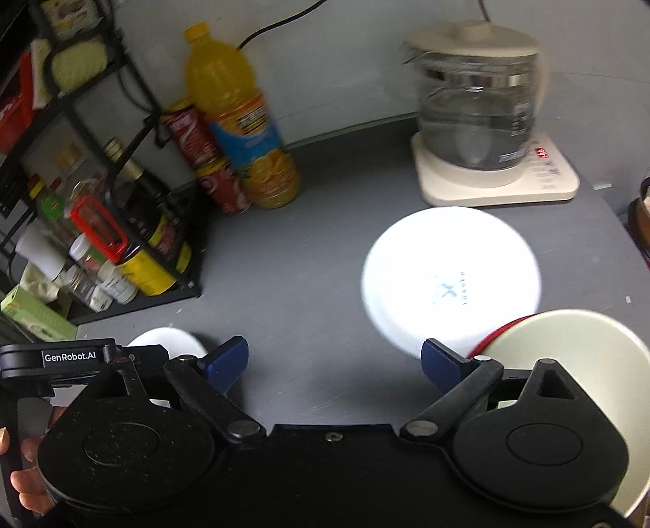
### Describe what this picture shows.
A black gripper labelled GenRobot is held over a grey countertop with an upside-down white plate, a cream bowl, a glass kettle on a white base, a tall bottle of yellow liquid, two red cans and a black rack of bottles and jars.

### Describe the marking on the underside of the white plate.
It has a small blue-grey printed mark with an X-like symbol and tiny characters around it.

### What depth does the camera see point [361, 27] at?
29.8 centimetres

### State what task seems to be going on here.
Someone seems to be using a hand-held gripper to handle or arrange dishes on a kitchen counter, though the exact goal isn't clear.

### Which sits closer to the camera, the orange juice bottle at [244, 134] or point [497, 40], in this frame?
point [497, 40]

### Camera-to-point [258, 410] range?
27.0 centimetres

